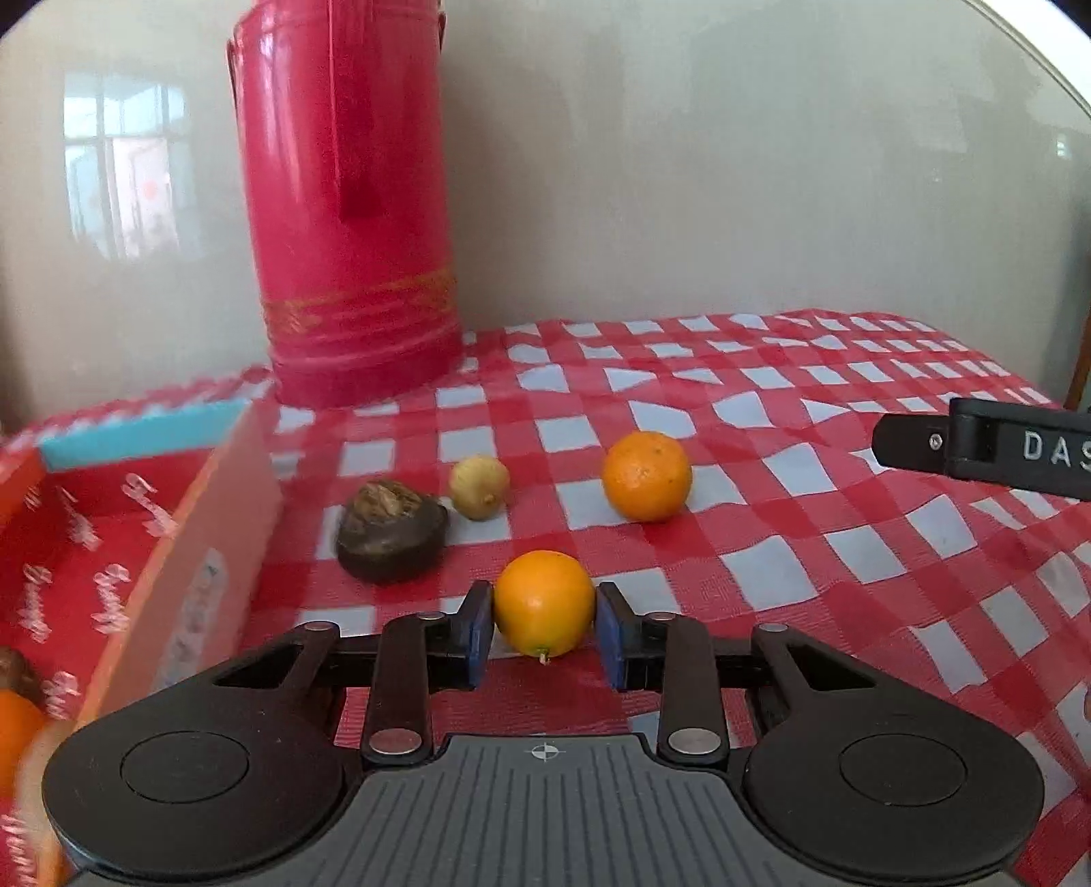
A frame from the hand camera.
Q: distance between the tall red thermos at (348,205) and the dark brown fruit at (391,541)?

19.6 centimetres.

Which of these is closer to the viewer: the tall red thermos or the red cardboard box?

The red cardboard box.

How wide is the small yellowish fruit at (479,486), so I know how far to open the claw?

2.6 centimetres.

depth check: the dark brown fruit at (391,541) vs the small yellowish fruit at (479,486), which is farther

The small yellowish fruit.

